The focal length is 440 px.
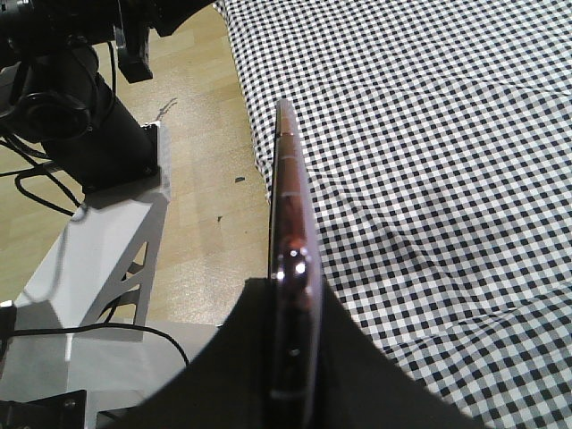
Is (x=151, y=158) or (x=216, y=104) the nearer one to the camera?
(x=151, y=158)

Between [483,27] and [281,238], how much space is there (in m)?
0.97

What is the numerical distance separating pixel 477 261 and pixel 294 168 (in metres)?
0.62

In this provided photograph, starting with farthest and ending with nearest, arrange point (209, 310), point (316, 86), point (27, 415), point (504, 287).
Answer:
point (209, 310) > point (316, 86) > point (504, 287) > point (27, 415)

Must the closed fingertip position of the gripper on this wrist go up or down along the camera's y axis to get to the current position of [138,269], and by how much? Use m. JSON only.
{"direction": "down", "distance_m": 0.049}

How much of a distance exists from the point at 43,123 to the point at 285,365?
409 millimetres

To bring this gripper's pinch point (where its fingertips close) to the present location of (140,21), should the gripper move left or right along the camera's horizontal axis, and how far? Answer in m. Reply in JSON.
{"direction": "left", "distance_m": 0.105}

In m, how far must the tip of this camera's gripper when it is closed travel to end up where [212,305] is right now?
1.24

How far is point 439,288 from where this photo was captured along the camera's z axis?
0.66 m

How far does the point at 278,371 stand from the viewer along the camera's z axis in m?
0.09

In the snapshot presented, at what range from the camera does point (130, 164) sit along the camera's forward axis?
0.52 meters

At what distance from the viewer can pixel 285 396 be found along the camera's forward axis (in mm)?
83

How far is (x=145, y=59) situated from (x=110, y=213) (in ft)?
0.82

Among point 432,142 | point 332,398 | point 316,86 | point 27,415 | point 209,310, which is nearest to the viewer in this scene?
point 332,398

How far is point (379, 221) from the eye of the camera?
0.71 metres

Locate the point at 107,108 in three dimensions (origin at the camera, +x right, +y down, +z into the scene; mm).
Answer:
(-186, -99, 461)

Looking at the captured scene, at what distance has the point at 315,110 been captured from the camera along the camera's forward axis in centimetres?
88.2

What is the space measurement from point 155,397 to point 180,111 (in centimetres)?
172.4

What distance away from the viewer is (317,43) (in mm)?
976

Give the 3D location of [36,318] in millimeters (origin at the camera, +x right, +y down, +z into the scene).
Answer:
(-262, 120, 466)

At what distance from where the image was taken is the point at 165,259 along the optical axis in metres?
1.40

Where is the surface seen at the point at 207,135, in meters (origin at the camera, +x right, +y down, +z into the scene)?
(-0.290, -0.250, 1.614)

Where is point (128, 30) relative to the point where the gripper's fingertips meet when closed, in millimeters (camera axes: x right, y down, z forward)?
(-114, -154, 199)

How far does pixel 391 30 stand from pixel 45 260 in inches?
31.23

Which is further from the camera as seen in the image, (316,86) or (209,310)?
(209,310)

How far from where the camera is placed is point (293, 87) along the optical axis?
0.93 metres

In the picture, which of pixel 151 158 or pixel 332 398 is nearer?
pixel 332 398
